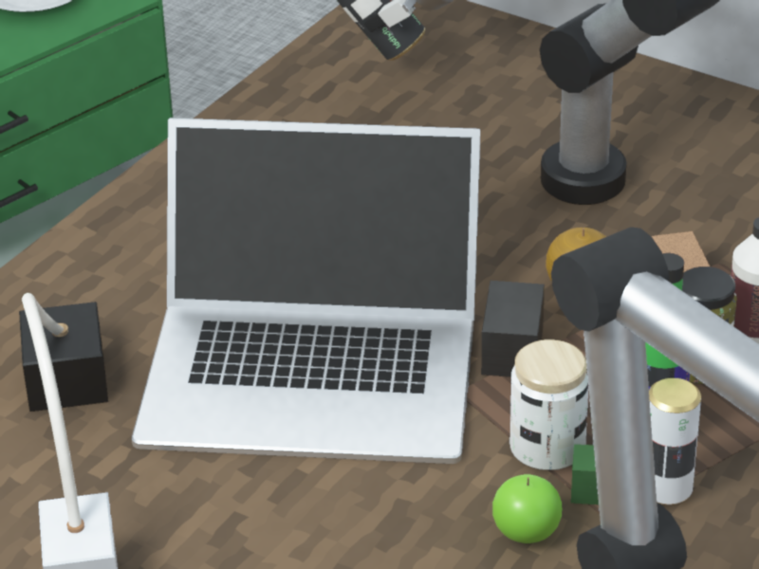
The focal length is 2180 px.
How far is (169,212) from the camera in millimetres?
2514

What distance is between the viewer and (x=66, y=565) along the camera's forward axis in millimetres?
2090

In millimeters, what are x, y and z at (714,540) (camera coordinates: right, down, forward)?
(342, 261, 2228)

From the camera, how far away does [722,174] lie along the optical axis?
108.11 inches

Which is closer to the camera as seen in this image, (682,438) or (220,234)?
(682,438)

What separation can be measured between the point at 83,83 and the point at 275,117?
0.626m

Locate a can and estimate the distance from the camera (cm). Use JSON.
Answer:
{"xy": [674, 437], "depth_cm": 220.6}

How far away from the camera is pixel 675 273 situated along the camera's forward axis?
2209 millimetres

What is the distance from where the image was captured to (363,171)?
2484mm

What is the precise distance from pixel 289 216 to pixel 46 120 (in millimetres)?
985

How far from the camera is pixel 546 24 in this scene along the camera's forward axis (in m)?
3.042

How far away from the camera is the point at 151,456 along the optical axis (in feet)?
7.696

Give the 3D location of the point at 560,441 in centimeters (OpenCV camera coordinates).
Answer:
(18.9, 16.4, 228.3)

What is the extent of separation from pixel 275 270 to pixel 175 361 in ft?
0.533

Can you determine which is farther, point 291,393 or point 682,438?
point 291,393

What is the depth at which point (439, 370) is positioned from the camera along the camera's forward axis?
7.980 ft

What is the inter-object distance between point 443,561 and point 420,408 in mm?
226

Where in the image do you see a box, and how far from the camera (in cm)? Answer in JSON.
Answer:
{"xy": [509, 324], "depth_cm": 240.9}

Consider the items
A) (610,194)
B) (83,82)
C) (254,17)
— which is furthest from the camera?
(254,17)
